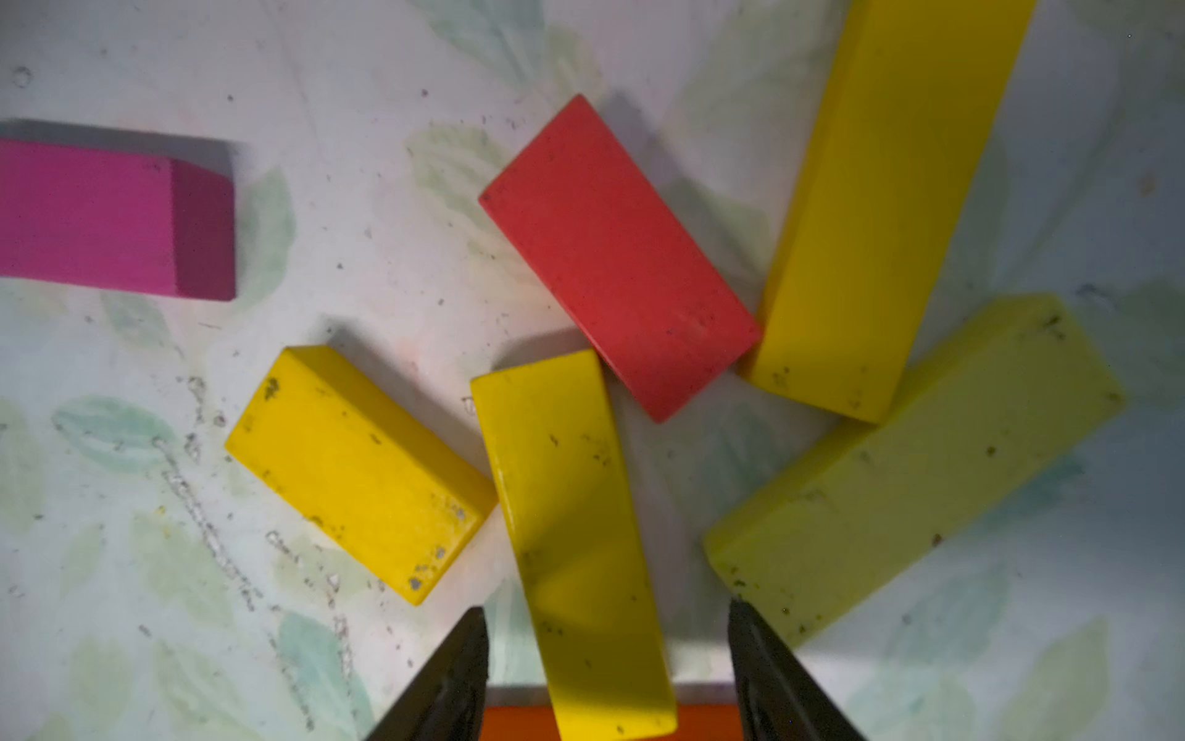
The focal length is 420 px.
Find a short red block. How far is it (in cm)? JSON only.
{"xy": [618, 256], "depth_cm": 8.7}
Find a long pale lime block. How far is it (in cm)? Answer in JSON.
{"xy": [911, 461], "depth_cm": 8.9}
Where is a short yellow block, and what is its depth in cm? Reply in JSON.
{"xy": [359, 471], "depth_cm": 9.8}
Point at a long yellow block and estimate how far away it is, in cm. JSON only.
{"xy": [570, 532], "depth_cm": 9.7}
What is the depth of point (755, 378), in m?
0.089
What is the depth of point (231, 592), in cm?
12.1
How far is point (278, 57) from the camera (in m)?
0.100
